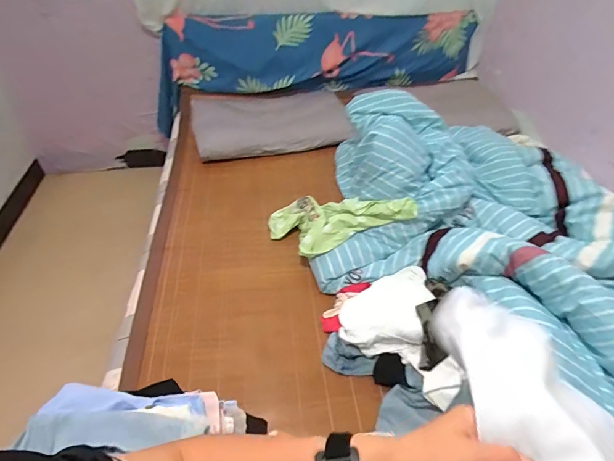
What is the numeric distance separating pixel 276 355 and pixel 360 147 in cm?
67.3

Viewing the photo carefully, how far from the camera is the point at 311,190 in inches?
60.76

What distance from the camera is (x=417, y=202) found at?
119.3 centimetres

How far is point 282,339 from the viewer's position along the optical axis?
1055mm

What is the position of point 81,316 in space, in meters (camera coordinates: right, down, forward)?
(-1.180, 0.449, 2.123)

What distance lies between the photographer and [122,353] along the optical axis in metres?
1.024

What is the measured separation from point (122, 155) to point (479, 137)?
1943mm

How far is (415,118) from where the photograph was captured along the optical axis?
4.429ft

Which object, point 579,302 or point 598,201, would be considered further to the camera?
point 598,201

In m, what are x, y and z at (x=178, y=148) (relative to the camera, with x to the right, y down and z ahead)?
(-0.549, -0.352, 1.699)

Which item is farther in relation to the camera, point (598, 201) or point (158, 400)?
point (598, 201)

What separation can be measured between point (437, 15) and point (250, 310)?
5.343 ft

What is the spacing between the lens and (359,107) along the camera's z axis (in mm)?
1372

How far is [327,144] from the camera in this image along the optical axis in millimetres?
1746

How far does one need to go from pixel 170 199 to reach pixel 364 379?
0.931 meters

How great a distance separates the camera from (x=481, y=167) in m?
1.403

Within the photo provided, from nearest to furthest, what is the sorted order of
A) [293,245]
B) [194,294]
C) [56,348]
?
[194,294], [293,245], [56,348]

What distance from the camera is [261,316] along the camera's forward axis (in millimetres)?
1113

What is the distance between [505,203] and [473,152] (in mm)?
288

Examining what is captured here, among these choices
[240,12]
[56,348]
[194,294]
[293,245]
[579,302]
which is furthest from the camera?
[56,348]

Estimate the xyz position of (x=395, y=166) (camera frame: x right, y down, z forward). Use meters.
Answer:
(0.270, -0.194, 1.187)

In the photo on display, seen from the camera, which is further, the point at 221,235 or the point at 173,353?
the point at 221,235

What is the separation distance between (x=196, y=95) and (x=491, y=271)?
5.172 feet
